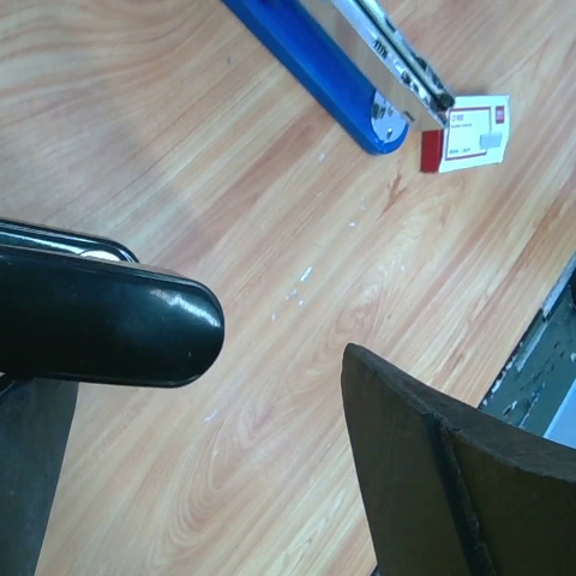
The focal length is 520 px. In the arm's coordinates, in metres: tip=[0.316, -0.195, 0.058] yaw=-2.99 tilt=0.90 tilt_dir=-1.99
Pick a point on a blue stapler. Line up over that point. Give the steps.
Blue stapler: at (333, 39)
Where the gripper would land: (128, 319)
Error right in the picture ≈ 0.079 m
Error up in the picture ≈ 0.107 m
Picture right, in the arm's axes = (cos(yaw), sin(yaw)) = (cos(-2.99), sin(-2.99)) = (-0.989, -0.151)
Picture up, in the arm's axes = (-sin(yaw), cos(yaw)) = (0.151, -0.989)
Move = error right × picture right + error up × picture up = 0.079 × (-0.989, -0.151) + 0.107 × (0.151, -0.989) = (-0.062, -0.118) m
New position = tip + move = (0.316, -0.195) + (-0.062, -0.118) = (0.254, -0.313) m
Length of the move = √((-0.062)² + (-0.118)²) = 0.133 m
Lined up before moving (within 0.02 m)? 0.133 ≥ 0.02, so no
